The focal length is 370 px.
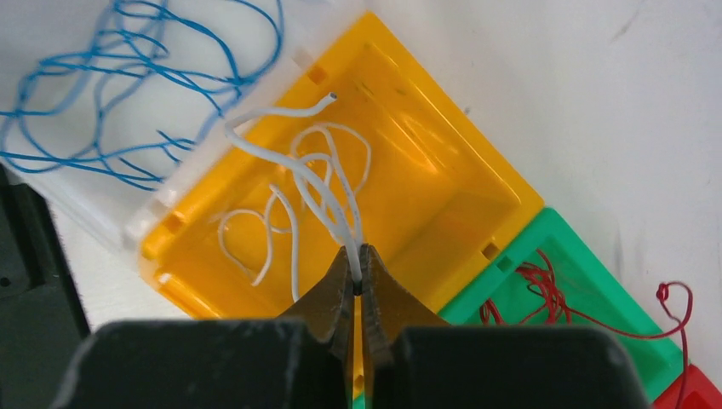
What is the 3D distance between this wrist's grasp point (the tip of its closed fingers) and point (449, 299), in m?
0.057

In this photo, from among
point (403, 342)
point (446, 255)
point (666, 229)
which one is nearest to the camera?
point (403, 342)

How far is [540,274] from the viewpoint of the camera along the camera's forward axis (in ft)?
0.677

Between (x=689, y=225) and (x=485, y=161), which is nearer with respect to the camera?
(x=485, y=161)

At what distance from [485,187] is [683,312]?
0.716 ft

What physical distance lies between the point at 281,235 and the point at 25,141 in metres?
0.164

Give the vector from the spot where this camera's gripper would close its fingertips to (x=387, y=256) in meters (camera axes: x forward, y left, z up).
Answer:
(0.093, -0.018, -0.014)

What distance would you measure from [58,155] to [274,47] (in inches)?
5.86

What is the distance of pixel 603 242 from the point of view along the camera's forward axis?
26.2 centimetres

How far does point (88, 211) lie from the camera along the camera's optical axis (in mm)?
230

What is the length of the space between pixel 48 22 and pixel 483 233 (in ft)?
0.894

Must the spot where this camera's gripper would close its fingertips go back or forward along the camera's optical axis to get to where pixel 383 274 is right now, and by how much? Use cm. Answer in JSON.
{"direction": "back", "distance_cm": 4.2}

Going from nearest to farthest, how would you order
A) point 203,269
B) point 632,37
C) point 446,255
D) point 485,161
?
point 485,161 → point 446,255 → point 203,269 → point 632,37

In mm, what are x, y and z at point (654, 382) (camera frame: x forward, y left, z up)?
(188, -151, -90)

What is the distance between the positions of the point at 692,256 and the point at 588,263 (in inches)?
6.44

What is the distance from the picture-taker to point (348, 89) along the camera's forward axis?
21.5 centimetres

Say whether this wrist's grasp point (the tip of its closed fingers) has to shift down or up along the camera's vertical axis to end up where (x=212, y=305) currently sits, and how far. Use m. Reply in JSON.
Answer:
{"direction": "down", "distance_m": 0.035}

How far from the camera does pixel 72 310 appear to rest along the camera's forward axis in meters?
0.239

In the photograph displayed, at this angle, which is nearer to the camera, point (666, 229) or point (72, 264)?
point (72, 264)

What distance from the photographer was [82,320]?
0.240m

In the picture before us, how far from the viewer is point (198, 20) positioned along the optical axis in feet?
0.719

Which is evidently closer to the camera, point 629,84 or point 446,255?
point 446,255

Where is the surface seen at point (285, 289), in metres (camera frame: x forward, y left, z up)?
(0.242, 0.050, -0.054)

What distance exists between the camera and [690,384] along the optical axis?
19.0 cm

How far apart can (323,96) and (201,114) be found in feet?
0.333

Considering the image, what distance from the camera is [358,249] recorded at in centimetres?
13.4

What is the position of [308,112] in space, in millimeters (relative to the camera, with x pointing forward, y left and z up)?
(160, 23, 42)
